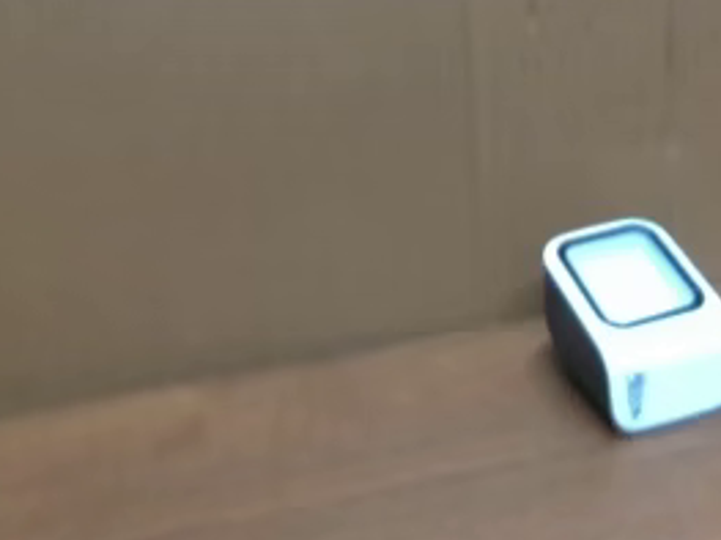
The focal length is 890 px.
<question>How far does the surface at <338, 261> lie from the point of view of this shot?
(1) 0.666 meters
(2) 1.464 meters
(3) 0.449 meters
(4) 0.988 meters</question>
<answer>1</answer>
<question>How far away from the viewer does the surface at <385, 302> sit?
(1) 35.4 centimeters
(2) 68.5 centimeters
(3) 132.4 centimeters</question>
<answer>2</answer>
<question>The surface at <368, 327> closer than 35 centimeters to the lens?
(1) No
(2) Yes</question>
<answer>1</answer>
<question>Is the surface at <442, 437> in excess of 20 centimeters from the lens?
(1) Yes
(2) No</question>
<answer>1</answer>
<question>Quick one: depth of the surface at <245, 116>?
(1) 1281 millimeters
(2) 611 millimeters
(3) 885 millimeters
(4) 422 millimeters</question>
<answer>2</answer>
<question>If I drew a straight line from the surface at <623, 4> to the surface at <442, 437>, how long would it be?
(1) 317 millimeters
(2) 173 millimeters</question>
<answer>1</answer>
